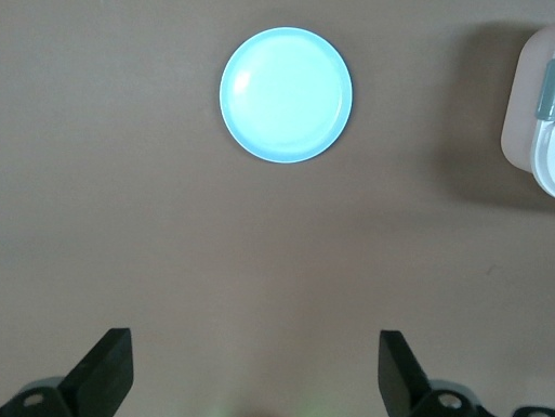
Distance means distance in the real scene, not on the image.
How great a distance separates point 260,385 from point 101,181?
422 millimetres

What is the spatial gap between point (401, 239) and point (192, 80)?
0.393 metres

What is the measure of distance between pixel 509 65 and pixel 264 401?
2.134 ft

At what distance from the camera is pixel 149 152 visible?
2.056ft

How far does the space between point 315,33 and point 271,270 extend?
14.11 inches

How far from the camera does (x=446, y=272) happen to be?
2.147 ft

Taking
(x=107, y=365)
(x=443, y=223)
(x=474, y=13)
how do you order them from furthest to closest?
(x=443, y=223)
(x=474, y=13)
(x=107, y=365)

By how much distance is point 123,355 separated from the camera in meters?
0.146

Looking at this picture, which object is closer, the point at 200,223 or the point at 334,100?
the point at 334,100

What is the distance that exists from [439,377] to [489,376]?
0.082 m

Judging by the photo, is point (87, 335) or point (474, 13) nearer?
point (474, 13)

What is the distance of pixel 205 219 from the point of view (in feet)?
2.127

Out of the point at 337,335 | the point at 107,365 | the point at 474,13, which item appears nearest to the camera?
the point at 107,365

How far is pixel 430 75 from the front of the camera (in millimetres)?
584

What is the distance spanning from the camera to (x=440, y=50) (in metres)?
0.576

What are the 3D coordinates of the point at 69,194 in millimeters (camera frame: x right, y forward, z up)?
(-321, 648, 22)

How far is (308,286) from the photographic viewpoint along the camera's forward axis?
2.194 ft

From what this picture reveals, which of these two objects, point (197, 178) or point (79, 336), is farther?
point (79, 336)

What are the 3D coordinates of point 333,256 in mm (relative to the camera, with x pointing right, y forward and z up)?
(88, 655, -74)

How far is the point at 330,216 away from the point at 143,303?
0.335 meters

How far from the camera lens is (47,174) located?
0.641 m

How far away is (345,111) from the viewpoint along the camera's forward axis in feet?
1.931

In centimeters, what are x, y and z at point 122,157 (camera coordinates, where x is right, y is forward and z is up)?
(-23.3, 63.0, 7.7)
